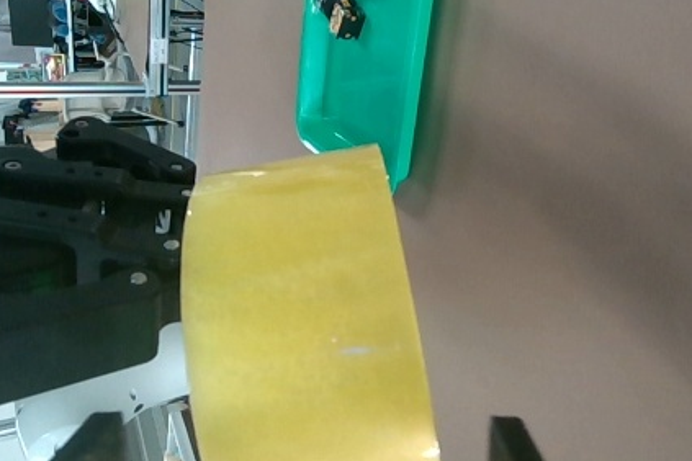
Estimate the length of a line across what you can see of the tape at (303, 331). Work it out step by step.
Real size ~ 4.9 cm
Edges: (190, 384), (420, 344)
Size in the image = sqrt((420 - 190)**2 + (384 - 344)**2) = 233 px
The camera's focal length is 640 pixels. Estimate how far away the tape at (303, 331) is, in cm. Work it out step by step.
Depth = focal length * real size / size in the image = 640 * 4.9 / 233 = 13.5 cm
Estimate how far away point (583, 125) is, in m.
0.458
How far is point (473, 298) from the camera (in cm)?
59.2
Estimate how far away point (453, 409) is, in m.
0.636
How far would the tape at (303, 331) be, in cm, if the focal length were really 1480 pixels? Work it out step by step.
Depth = focal length * real size / size in the image = 1480 * 4.9 / 233 = 31.1 cm
